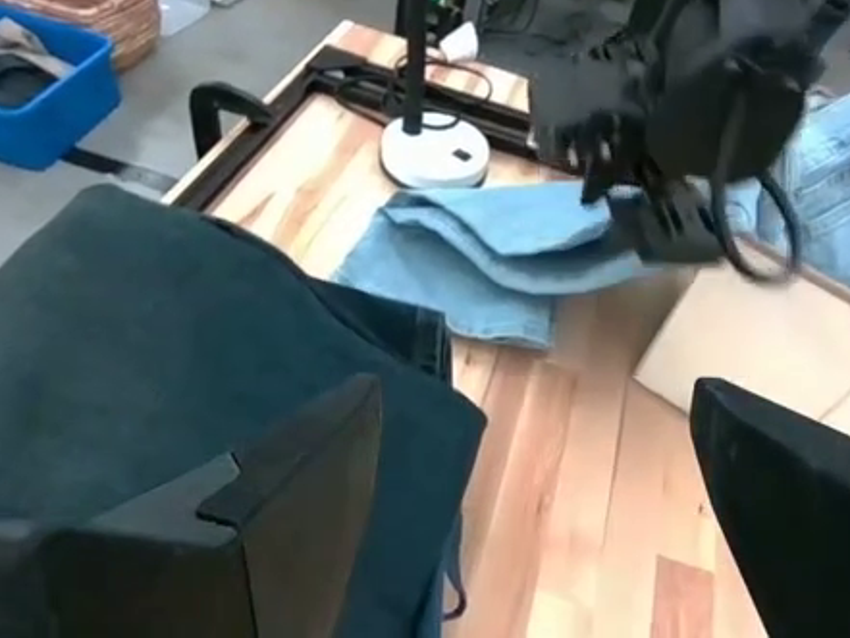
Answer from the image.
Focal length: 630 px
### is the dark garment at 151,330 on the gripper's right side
no

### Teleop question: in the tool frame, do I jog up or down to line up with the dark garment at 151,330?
down

